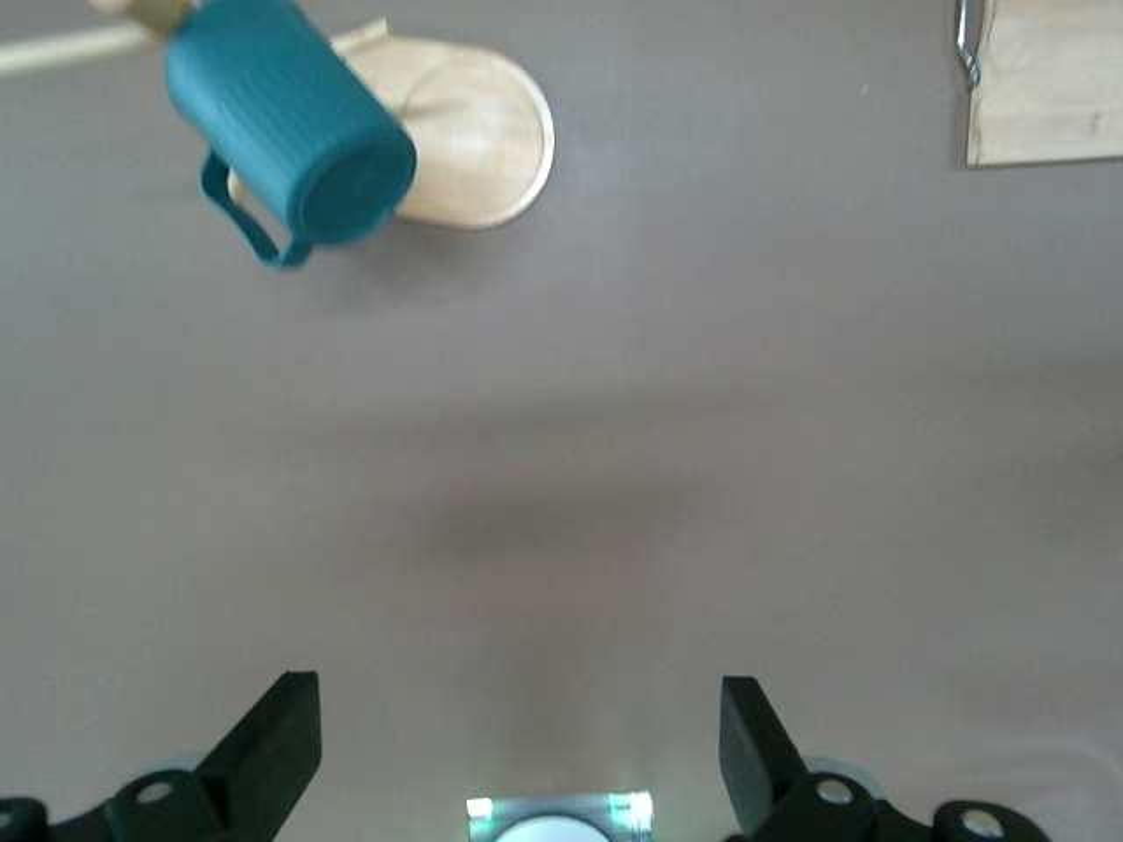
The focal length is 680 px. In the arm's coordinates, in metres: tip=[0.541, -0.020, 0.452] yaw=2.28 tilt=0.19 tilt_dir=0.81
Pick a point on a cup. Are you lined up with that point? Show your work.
Cup: pixel (290, 125)
Spot straight below the gripper: (543, 360)
Gap right in the picture ≈ -0.111 m
Gap up in the picture ≈ 0.159 m
Picture right, in the arm's axes = (cos(yaw), sin(yaw)) = (cos(2.28), sin(2.28)) = (-0.651, 0.759)
Picture up, in the arm's axes = (-sin(yaw), cos(yaw)) = (-0.759, -0.651)
Move = gap right × picture right + gap up × picture up = -0.111 × (-0.651, 0.759) + 0.159 × (-0.759, -0.651) = (-0.048, -0.188) m
Target = tip + move = (0.541, -0.020) + (-0.048, -0.188) = (0.493, -0.208) m
Distance to move = √((-0.048)² + (-0.188)²) = 0.194 m
Lined up (within 0.02 m)? 0.194 ≥ 0.02, so no
